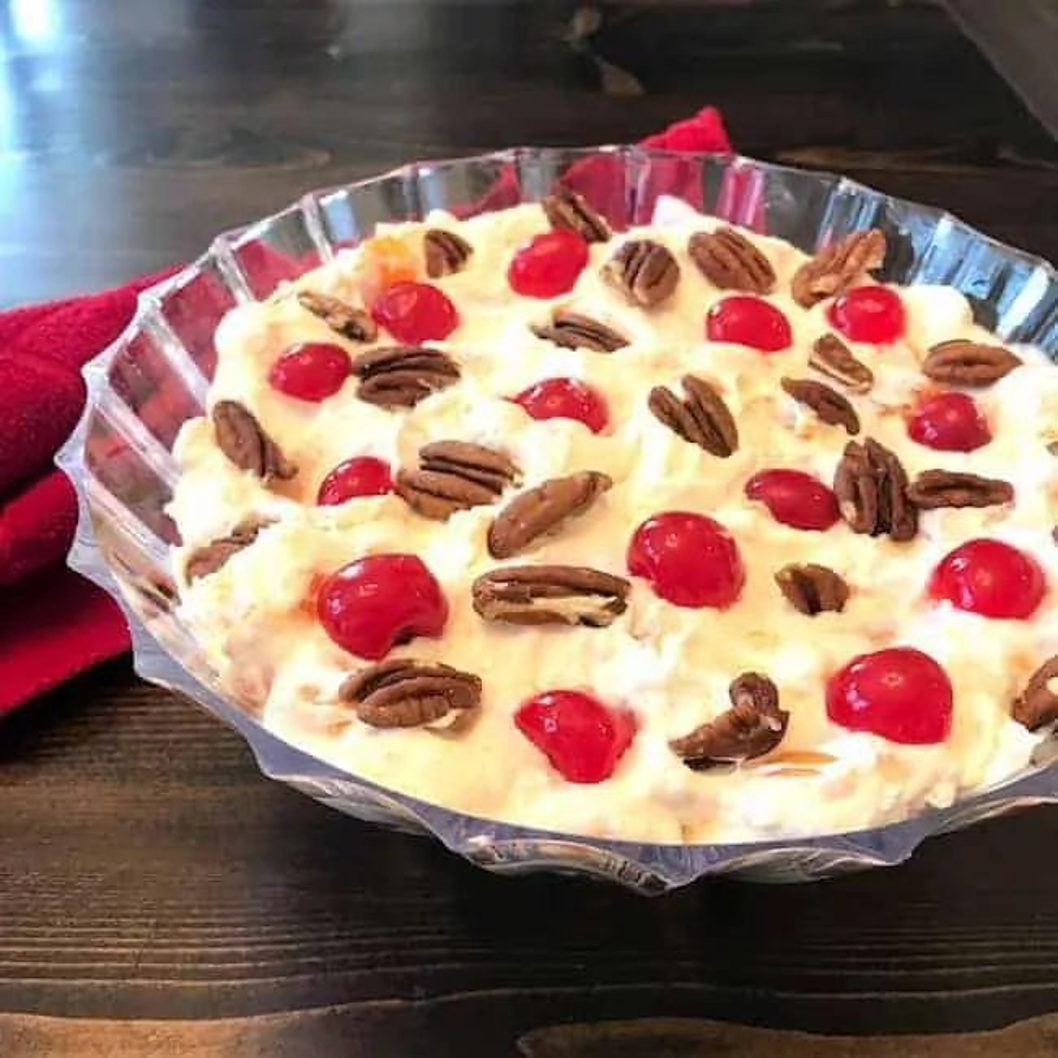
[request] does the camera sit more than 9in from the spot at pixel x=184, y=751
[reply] Yes.
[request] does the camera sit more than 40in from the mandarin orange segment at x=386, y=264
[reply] No.
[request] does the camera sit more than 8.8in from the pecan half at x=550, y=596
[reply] Yes.
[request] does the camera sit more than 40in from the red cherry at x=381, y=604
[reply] No.
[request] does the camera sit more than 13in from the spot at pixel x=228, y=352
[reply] Yes.
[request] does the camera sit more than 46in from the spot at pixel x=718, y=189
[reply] No.
